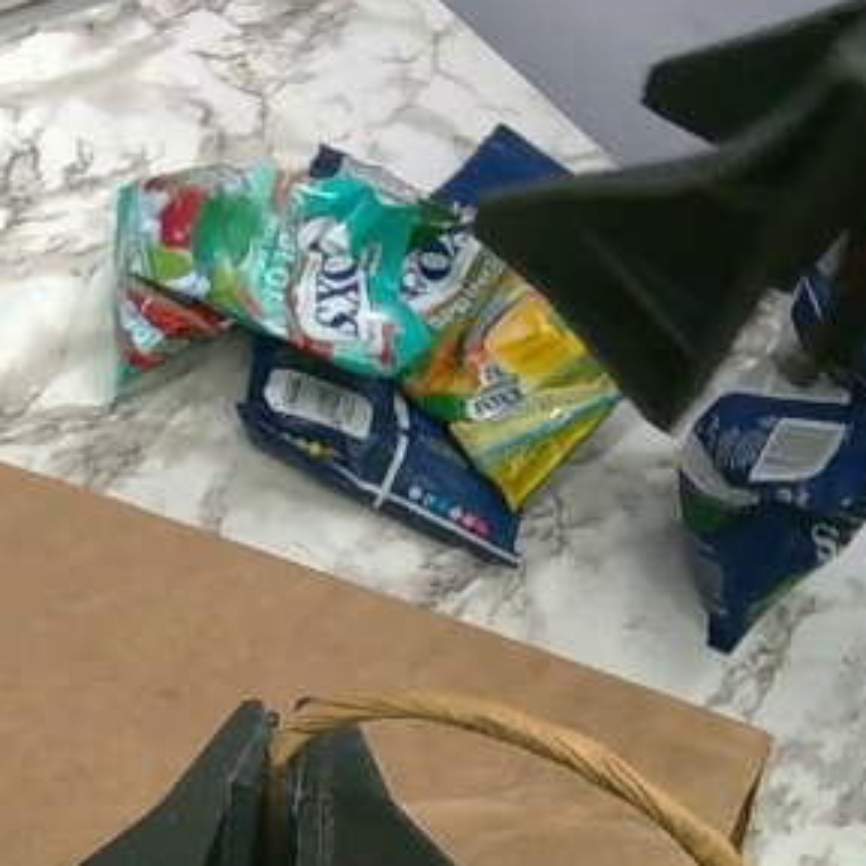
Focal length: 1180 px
- What's the depth of the blue packet seen at [792, 461] in this frame in inches?
- roughly 19.0 in
- Estimate the actual length of the green packet seen at [296, 257]. (in inches)
- roughly 5.1 in
